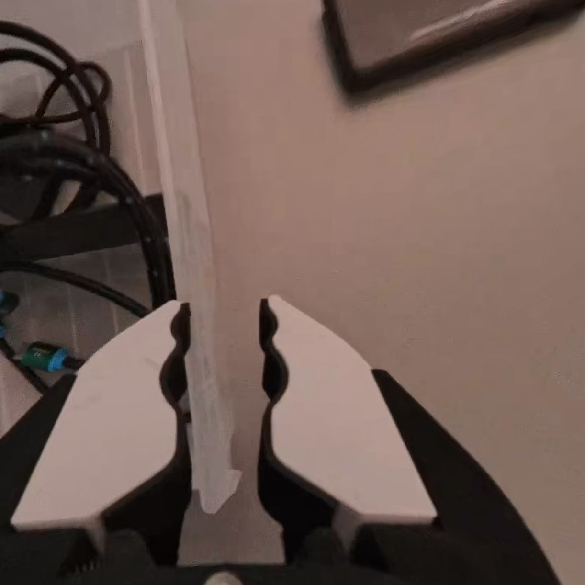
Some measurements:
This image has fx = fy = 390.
> how far is it the spot at (x=50, y=251) to the grey table seen at (x=466, y=316)
Best guess: 24.5 cm.
> Find the depth of the grey table seen at (x=466, y=316).
Depth: 24.0 cm.
> what's the gap in depth from the spot at (x=446, y=481) to the spot at (x=525, y=282)
16.8 cm.
> Ranking the spot at (x=438, y=73) and the spot at (x=50, y=251) by distance from the camera, which comes out farther?
The spot at (x=438, y=73) is more distant.
> what is distance of the spot at (x=240, y=128) to the camera
Approximately 25.4 cm.
> What's the depth to the spot at (x=534, y=243)?
24.1 cm, roughly.
